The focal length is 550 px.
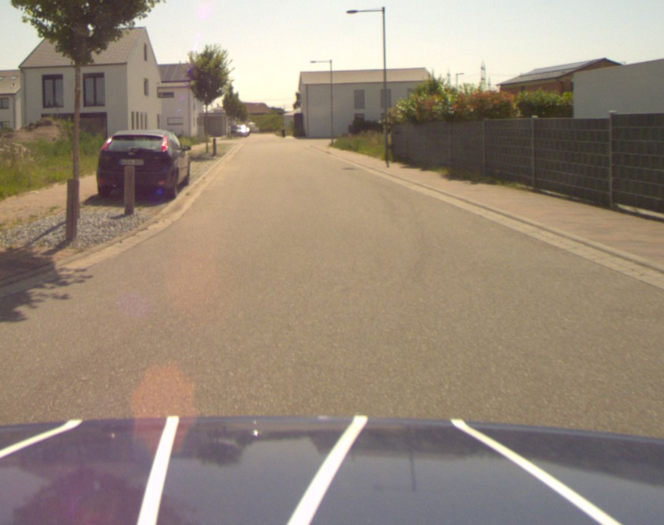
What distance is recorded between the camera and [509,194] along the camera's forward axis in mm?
13073

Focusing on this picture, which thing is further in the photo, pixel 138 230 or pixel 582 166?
pixel 582 166

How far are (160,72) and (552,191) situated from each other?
133 ft

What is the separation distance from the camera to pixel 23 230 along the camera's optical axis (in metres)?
8.17

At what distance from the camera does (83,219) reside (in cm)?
947

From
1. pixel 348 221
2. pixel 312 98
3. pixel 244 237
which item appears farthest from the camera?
pixel 312 98

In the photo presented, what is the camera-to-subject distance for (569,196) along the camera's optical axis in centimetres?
1158

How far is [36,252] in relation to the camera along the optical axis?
6.89 metres

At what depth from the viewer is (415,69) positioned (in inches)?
2640

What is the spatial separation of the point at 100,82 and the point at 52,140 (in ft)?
44.4

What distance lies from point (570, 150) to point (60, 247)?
9.05m

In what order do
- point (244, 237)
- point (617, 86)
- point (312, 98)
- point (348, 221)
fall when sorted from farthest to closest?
1. point (312, 98)
2. point (617, 86)
3. point (348, 221)
4. point (244, 237)

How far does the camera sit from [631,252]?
7.87m

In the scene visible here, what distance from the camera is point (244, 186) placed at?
49.6 ft

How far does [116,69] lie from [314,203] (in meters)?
29.3

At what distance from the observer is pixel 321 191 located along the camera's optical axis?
13925 millimetres

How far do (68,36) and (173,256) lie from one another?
3.60m

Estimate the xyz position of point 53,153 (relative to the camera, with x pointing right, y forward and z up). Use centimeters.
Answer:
(-1258, 2288, 462)

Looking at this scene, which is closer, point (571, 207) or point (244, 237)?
point (244, 237)

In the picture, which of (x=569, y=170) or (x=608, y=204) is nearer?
(x=608, y=204)

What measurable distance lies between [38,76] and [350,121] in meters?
37.3

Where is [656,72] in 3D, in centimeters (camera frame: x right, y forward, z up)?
(558, 1145, 350)

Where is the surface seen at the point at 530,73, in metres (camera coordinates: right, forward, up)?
(24.18, 76.85, 24.19)
